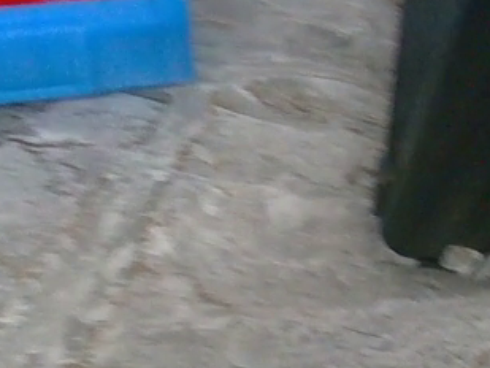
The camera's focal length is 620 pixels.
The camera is 8.3 inches above the work surface.
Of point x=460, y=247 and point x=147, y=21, point x=147, y=21 is higher.
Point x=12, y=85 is 1.2 inches above the work surface.
